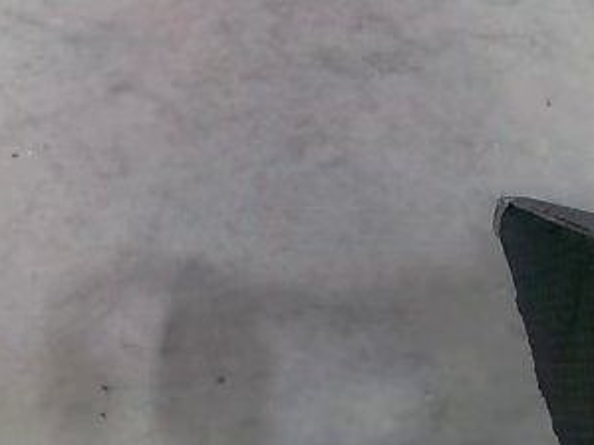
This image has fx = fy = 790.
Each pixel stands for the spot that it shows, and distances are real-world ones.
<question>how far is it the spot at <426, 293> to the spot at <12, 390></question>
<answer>approx 8.7 cm</answer>
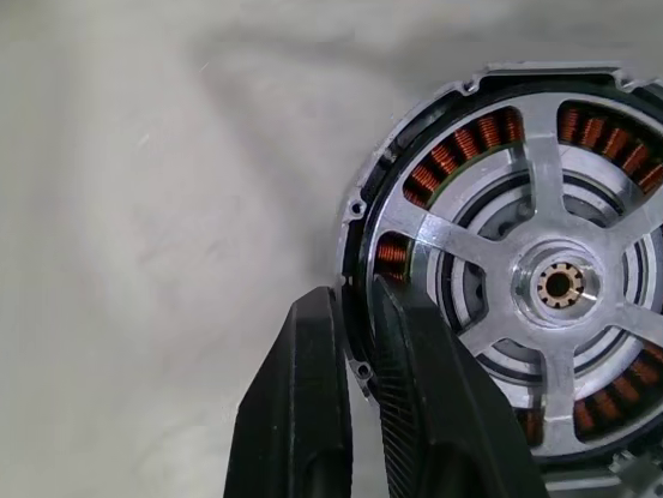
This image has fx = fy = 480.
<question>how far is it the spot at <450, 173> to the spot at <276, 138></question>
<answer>approx 5.4 cm</answer>
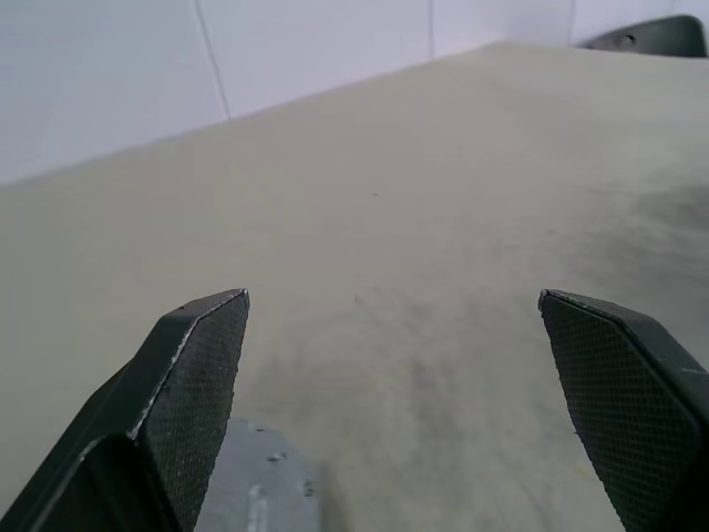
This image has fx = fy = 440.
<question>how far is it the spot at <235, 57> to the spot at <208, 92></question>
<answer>approx 6.1 cm</answer>
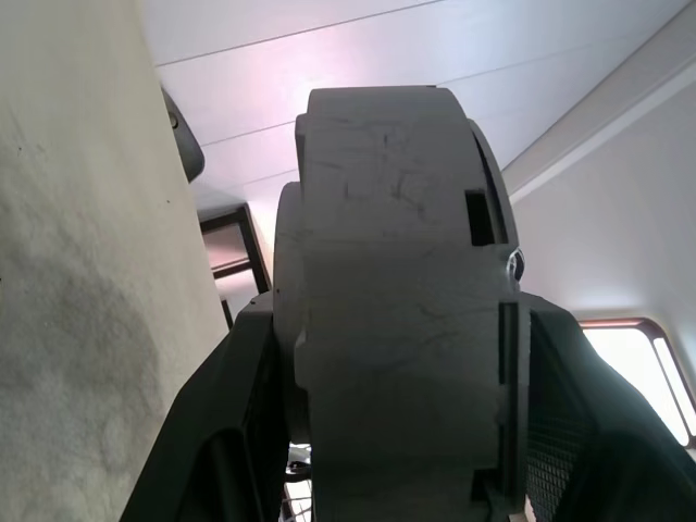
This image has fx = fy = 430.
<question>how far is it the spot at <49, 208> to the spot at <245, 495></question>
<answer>approx 24.2 cm</answer>
